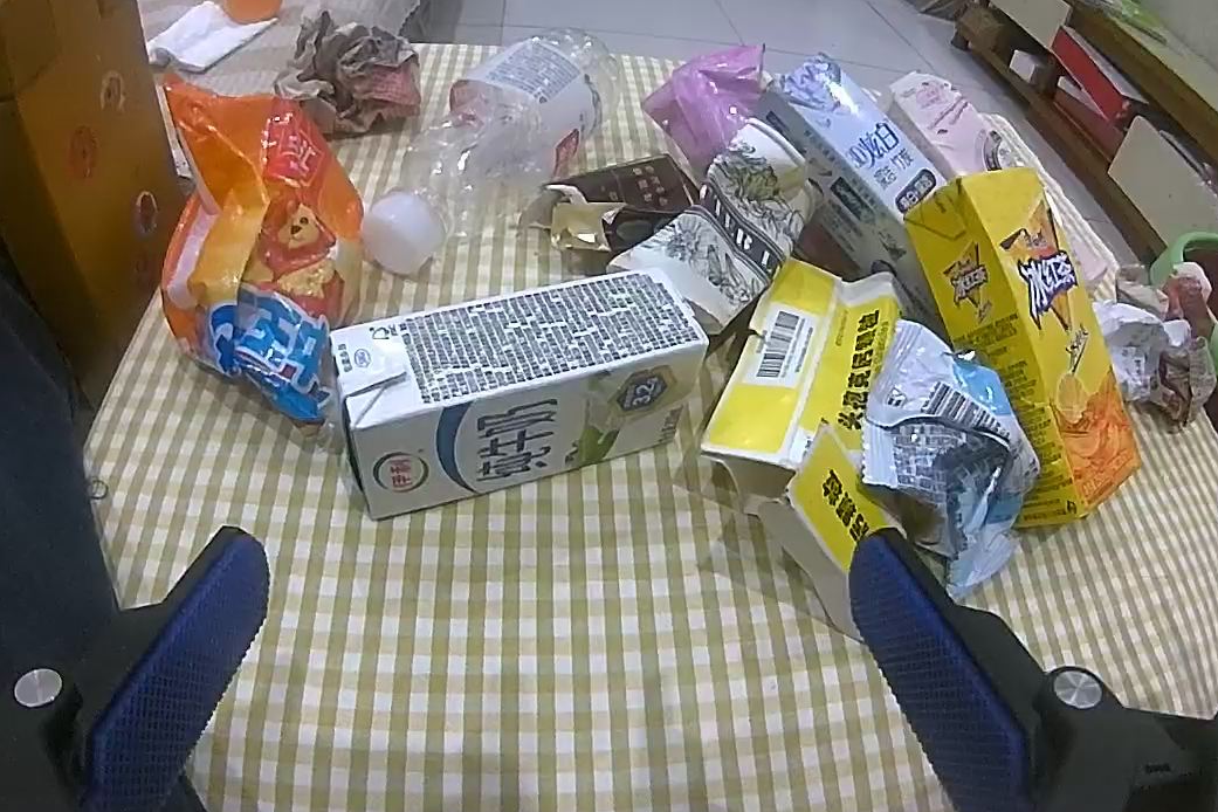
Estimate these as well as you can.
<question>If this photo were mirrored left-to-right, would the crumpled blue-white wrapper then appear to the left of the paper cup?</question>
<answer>yes</answer>
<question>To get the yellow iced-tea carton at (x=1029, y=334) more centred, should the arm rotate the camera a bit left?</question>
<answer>no</answer>
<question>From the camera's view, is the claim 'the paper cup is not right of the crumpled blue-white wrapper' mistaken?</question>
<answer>no</answer>
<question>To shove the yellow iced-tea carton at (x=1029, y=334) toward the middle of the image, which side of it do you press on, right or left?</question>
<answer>right</answer>
